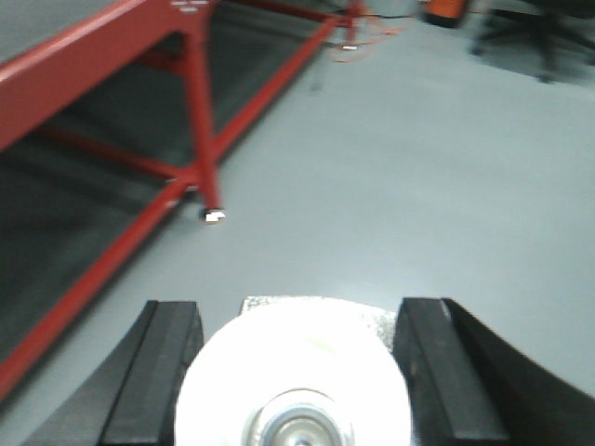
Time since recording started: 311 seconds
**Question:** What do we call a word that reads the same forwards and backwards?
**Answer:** A palindrome

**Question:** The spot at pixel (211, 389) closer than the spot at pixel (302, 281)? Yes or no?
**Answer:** yes

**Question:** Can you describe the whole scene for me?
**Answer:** A round white object with a metallic circular centre sits at the bottom of the view between two dark gripper fingers. Beyond it is a smooth grey floor, with a red metal frame running along the left side. The wheeled base of a dark chair and an orange object appear in the blurry background.

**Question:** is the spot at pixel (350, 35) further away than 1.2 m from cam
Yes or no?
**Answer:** yes

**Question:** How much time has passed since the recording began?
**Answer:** 311 seconds

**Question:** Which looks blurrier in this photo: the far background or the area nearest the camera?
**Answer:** The far background

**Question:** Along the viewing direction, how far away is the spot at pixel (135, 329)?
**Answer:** 0.12 m

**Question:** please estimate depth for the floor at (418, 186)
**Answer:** 1.61 m

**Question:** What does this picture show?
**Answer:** It shows a white rounded object between dark gripper fingers, above a grey floor beside a red metal frame.

